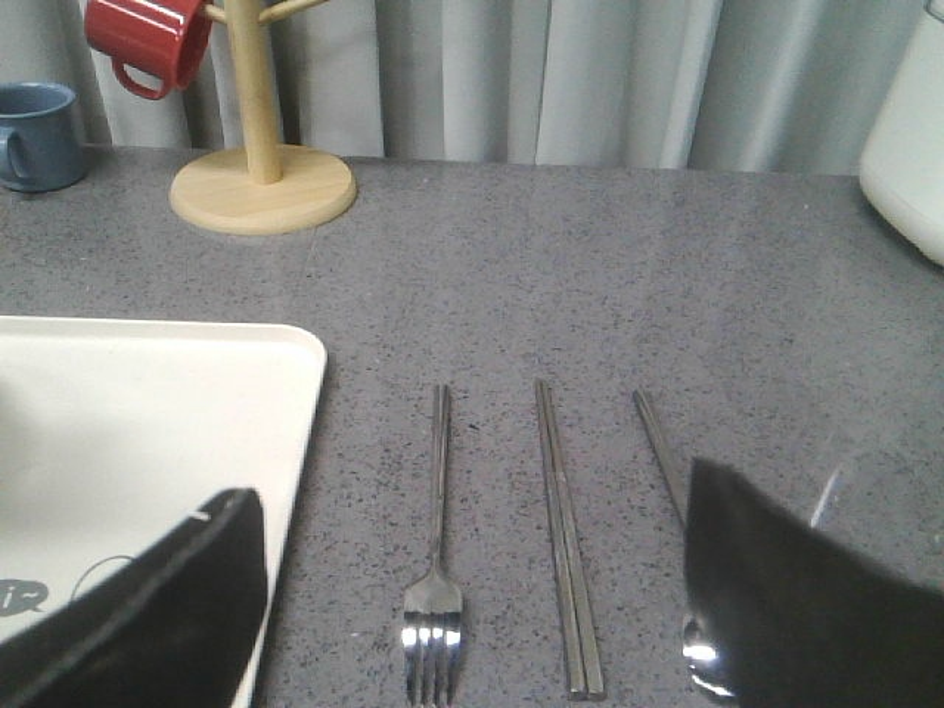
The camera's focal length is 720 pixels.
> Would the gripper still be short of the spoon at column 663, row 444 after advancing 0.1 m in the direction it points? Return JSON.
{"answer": true}
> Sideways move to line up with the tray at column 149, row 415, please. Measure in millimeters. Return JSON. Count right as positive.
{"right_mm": -177}
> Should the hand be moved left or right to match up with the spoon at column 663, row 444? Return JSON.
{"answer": "right"}
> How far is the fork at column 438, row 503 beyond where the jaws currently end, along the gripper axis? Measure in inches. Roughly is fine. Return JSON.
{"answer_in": 8}
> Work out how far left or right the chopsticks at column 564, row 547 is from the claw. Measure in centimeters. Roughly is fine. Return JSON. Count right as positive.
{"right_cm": 4}
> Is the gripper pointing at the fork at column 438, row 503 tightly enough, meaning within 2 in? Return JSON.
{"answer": false}
